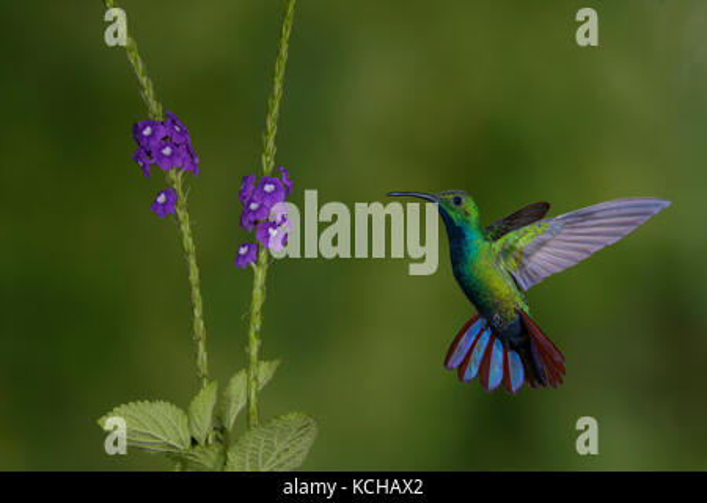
Operator: Could you tell me the width of the hummingbird at [514, 272] in centimetres? Reply in plain English.
Robot: Width-wise, the hummingbird at [514, 272] comes in at 9.3cm.
Operator: Which sits in front relative to the camera, the hummingbird at [514, 272] or the green leaf at [153, 426]? Reply in plain English.
Robot: Of the green leaf at [153, 426] and the hummingbird at [514, 272], the one nearer the lens is the green leaf.
